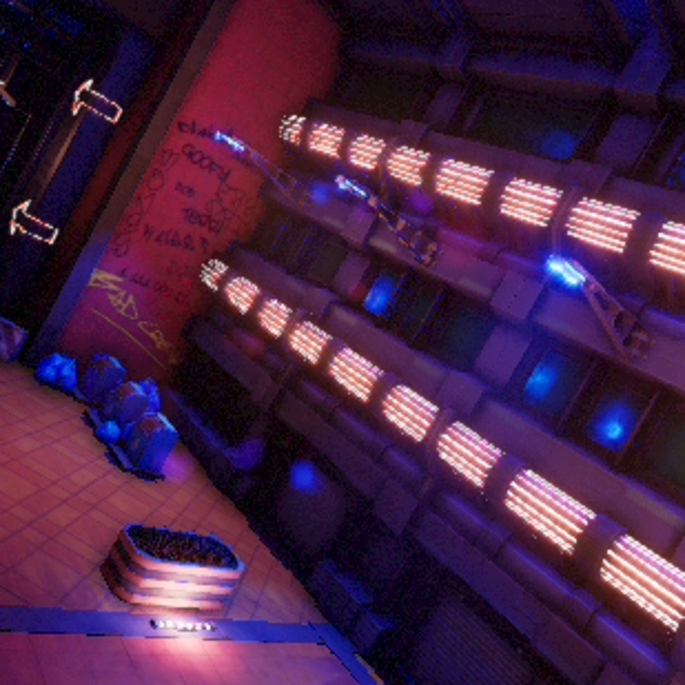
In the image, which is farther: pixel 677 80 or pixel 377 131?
pixel 377 131

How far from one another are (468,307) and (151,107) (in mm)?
9634

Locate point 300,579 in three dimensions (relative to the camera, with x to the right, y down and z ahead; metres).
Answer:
(-0.94, 4.97, 15.17)

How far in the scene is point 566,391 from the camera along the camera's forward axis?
13.3 metres

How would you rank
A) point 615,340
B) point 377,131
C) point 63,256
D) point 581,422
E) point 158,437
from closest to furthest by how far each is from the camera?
1. point 615,340
2. point 581,422
3. point 158,437
4. point 377,131
5. point 63,256

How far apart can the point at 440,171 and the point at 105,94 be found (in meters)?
9.79

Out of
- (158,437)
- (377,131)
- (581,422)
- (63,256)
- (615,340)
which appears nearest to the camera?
(615,340)

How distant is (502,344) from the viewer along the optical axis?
556 inches

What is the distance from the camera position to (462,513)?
1342 cm

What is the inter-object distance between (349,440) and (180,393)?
7.13 metres

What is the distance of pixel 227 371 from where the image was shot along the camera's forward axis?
62.2ft

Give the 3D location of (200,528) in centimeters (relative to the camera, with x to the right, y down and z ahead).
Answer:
(-301, 386, 1489)

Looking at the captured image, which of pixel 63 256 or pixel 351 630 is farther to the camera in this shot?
pixel 63 256

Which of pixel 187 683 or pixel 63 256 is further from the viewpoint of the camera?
pixel 63 256

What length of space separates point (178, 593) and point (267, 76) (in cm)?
1374

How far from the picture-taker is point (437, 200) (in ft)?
51.5

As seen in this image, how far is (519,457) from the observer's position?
1234cm

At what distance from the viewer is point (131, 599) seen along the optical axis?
10.9 meters

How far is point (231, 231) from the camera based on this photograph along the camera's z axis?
2046 centimetres

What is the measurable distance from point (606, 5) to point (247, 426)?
41.3 feet

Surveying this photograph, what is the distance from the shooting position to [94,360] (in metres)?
18.5

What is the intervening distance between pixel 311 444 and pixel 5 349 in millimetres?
8165

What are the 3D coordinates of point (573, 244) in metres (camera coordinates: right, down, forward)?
(4.22, -1.83, 13.26)
